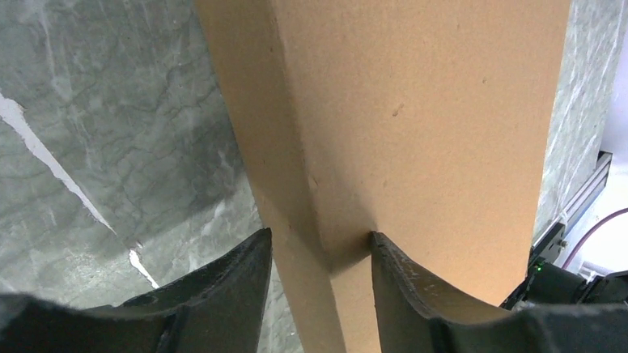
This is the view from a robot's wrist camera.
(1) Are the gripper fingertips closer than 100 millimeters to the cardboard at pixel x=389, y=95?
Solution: Yes
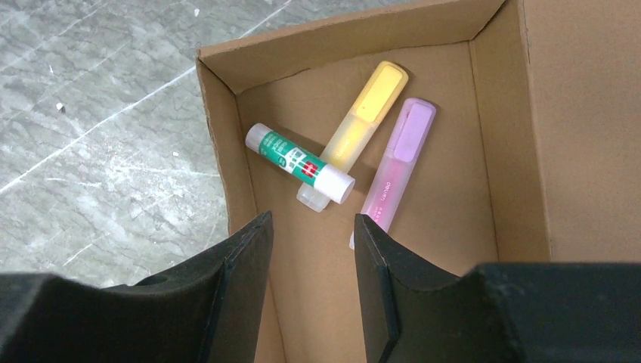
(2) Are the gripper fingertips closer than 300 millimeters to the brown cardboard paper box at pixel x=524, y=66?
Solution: Yes
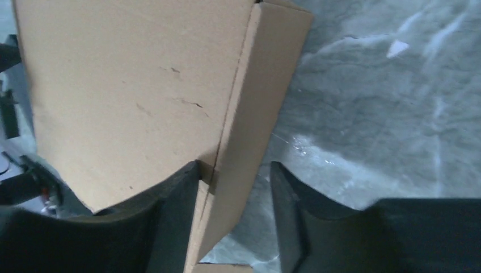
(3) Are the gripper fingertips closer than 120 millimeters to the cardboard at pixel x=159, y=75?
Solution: Yes
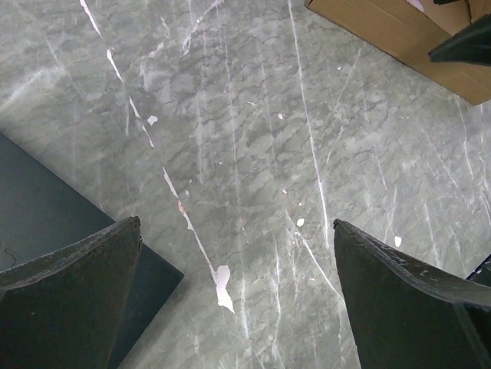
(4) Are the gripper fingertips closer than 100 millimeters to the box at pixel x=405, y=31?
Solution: No
